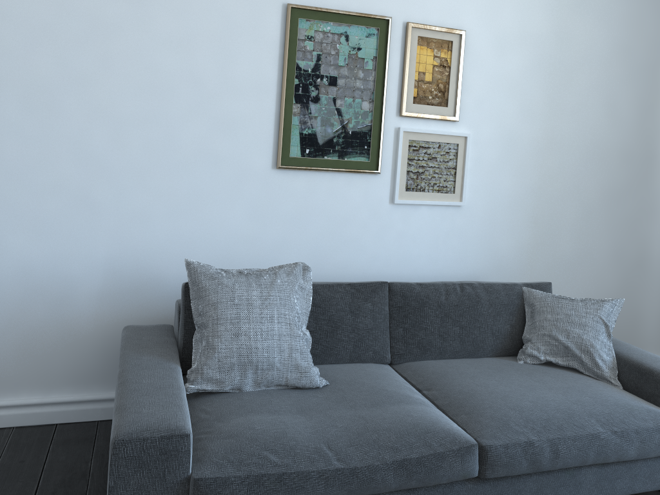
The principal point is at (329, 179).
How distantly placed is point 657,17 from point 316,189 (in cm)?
245

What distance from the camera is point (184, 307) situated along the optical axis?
93.5 inches

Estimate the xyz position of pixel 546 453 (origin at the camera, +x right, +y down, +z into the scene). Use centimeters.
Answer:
(76, 96, 198)

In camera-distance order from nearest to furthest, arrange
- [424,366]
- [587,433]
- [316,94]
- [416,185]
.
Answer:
[587,433] → [424,366] → [316,94] → [416,185]

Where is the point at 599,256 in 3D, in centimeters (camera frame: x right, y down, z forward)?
(167, 47, 351)

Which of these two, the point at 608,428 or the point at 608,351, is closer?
the point at 608,428

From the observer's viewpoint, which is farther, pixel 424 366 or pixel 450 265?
pixel 450 265

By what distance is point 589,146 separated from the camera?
3.44 metres

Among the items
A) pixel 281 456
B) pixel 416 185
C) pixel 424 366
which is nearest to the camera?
pixel 281 456

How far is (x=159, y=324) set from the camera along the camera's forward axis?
8.36 ft

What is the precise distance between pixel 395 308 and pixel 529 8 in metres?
1.88

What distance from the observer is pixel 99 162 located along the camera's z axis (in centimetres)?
258

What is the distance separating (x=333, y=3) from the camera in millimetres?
2874

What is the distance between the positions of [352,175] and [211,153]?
74 cm

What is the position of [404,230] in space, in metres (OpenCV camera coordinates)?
(0.40, 0.27, 3.08)

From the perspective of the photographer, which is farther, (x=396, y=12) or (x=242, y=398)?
(x=396, y=12)

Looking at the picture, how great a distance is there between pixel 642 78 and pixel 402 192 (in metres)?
1.77

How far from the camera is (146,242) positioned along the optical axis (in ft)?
8.74

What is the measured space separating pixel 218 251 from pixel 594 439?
1765 mm

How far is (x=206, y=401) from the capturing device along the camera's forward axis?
2.06 metres

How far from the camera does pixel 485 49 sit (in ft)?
10.4

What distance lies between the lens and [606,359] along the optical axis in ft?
8.46

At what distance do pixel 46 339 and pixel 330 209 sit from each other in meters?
1.45
